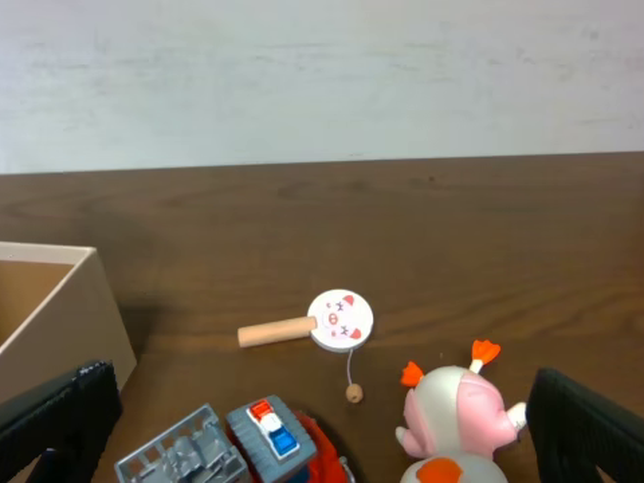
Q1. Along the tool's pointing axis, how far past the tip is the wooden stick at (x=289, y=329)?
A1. Still 196 mm.

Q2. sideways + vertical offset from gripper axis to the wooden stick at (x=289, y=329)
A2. Shift 22 mm left and 125 mm down.

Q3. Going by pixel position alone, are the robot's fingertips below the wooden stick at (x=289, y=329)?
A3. Yes.

